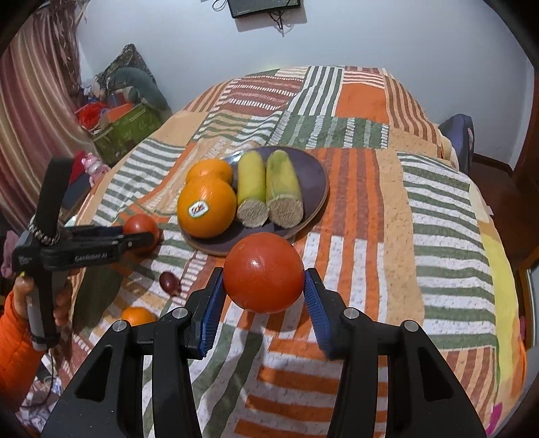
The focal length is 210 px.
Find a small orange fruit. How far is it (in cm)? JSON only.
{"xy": [206, 201], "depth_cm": 19.0}
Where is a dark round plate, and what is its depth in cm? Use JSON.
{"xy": [311, 174], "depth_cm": 24.2}
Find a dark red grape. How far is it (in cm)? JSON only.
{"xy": [169, 282], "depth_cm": 18.1}
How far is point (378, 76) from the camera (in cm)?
41.4
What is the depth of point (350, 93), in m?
0.390
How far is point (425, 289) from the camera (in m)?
0.133
